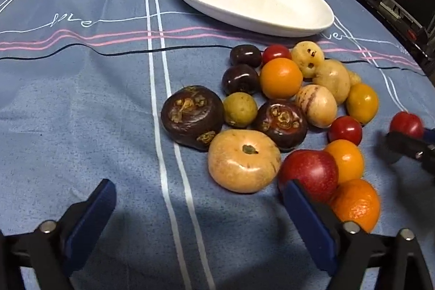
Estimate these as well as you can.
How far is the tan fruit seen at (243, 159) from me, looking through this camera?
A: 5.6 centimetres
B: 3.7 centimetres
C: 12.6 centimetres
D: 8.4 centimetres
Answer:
C
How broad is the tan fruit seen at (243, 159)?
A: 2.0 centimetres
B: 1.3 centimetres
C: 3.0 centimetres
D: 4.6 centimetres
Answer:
D
